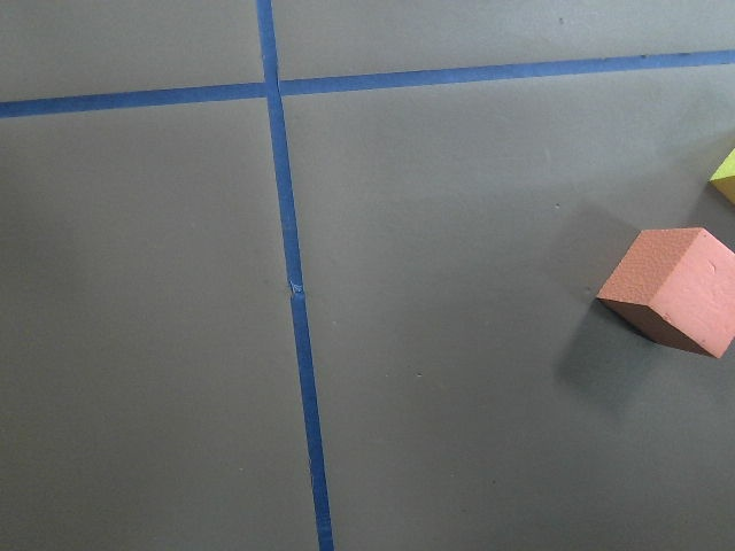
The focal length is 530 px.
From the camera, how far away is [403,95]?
1.197ft

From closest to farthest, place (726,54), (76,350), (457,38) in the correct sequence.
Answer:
1. (76,350)
2. (457,38)
3. (726,54)

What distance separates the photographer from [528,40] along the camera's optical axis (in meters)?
0.37

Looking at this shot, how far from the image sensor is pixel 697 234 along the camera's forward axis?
0.33 metres

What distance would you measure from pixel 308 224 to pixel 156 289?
0.11 m

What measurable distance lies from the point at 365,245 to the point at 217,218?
0.328 feet

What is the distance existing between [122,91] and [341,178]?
0.15m

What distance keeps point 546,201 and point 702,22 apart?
0.18 m

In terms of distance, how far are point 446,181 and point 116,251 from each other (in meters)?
0.22

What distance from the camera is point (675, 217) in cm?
39.2

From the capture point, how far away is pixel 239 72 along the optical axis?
0.35m

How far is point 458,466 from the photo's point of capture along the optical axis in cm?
37.8

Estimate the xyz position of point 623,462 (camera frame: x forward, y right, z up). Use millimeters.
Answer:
(393, 188, -135)

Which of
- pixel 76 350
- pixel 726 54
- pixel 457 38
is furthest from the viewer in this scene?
pixel 726 54

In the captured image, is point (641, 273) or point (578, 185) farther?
point (578, 185)

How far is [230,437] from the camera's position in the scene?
0.36 metres

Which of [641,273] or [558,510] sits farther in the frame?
[558,510]

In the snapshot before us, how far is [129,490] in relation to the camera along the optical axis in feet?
1.15

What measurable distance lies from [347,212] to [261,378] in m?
0.13

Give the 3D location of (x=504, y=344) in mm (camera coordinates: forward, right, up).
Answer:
(379, 97, -47)

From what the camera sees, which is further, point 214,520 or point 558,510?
point 558,510

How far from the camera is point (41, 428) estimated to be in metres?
0.34

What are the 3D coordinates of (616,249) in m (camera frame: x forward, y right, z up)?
(0.387, 0.180, 0.021)
